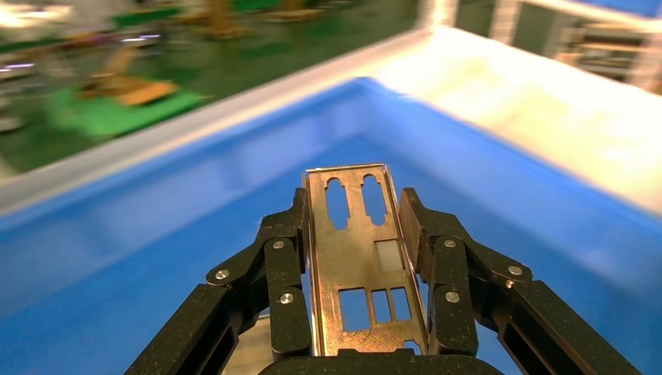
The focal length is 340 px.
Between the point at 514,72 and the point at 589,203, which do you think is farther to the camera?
the point at 514,72

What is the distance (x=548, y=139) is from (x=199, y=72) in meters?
2.705

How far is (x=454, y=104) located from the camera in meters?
0.485

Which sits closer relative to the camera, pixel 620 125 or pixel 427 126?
pixel 427 126

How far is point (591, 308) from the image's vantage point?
0.274 metres

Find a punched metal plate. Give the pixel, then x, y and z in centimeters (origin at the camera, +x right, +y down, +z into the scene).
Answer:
(361, 258), at (1.3, 3.0, 15.2)

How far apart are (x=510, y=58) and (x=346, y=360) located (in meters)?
0.683

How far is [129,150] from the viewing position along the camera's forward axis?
0.367 m

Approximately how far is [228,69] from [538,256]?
9.077ft

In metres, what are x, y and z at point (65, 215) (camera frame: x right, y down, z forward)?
(-0.219, 0.019, 0.278)

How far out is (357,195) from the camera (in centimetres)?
17.4

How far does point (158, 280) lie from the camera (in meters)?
0.300

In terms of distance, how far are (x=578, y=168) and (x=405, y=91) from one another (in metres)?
0.245

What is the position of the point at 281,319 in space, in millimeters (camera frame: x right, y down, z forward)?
(-13, 34, 90)

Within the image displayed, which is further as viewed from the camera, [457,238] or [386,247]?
[386,247]

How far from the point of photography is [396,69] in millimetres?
549

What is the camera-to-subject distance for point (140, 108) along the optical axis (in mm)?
2147

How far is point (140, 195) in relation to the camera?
1.031 ft
